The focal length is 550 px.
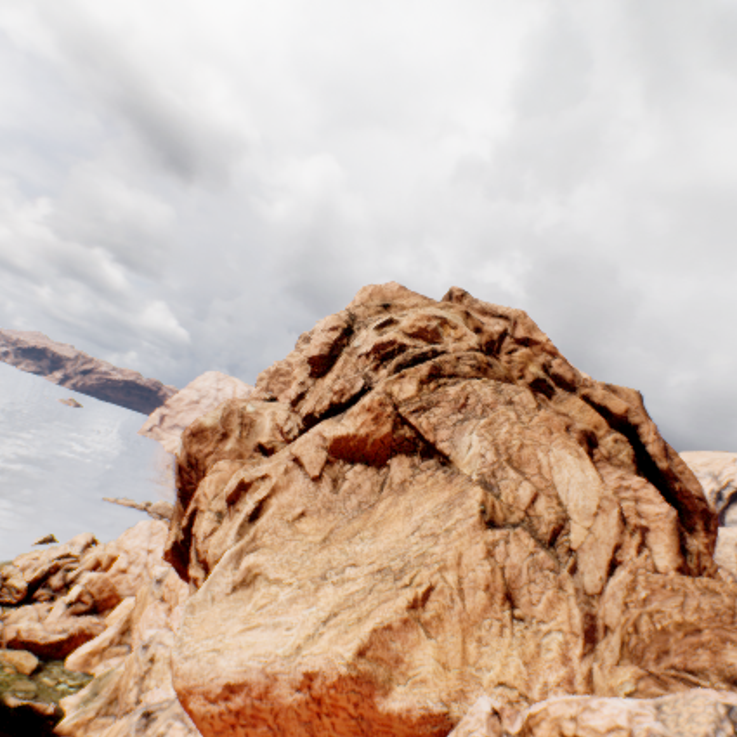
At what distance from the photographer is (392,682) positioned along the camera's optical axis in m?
21.5

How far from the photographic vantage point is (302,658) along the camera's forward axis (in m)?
21.4

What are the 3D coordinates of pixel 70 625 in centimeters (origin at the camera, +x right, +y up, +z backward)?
(-2550, -2217, -4957)

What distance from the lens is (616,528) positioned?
28.8 meters

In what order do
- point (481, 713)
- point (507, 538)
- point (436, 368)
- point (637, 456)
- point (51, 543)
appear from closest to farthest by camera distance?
point (481, 713) < point (507, 538) < point (436, 368) < point (637, 456) < point (51, 543)

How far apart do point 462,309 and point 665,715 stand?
24015 mm

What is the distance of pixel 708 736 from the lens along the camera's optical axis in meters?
17.1

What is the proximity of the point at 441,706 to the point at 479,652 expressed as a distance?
99.5 inches

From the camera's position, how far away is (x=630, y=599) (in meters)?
26.8

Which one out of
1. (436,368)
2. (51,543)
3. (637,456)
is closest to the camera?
(436,368)

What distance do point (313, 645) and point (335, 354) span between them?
53.1 ft

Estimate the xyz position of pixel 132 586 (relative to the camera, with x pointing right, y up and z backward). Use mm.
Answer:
(-23430, -21986, -57290)

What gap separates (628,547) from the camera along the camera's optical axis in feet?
94.6

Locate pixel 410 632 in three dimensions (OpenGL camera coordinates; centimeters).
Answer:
(170, -1048, -2237)

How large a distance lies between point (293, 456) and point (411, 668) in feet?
37.9

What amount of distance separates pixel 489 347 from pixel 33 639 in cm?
4400

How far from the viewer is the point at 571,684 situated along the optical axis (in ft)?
75.2

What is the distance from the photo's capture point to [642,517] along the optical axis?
30877 millimetres

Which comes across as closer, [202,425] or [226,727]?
[226,727]

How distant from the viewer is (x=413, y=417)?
1161 inches

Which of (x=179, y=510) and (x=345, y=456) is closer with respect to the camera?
(x=345, y=456)

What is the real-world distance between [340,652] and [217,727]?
17.8 ft
